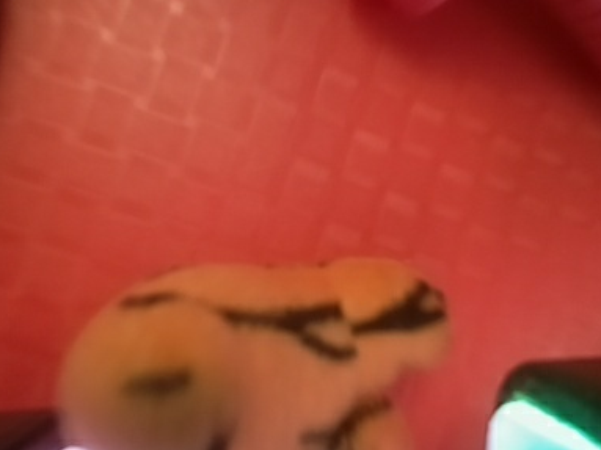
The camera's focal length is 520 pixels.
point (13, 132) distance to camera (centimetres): 7.7
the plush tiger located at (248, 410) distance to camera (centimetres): 5.2
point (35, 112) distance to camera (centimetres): 7.8
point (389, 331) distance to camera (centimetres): 6.5
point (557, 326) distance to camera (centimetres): 9.2
